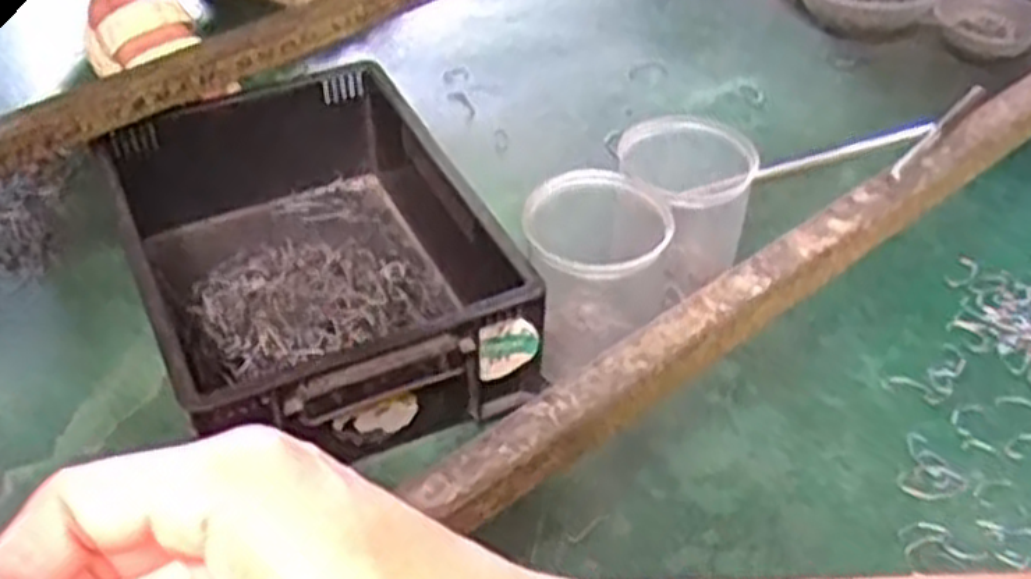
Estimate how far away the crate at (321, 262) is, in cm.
84.5
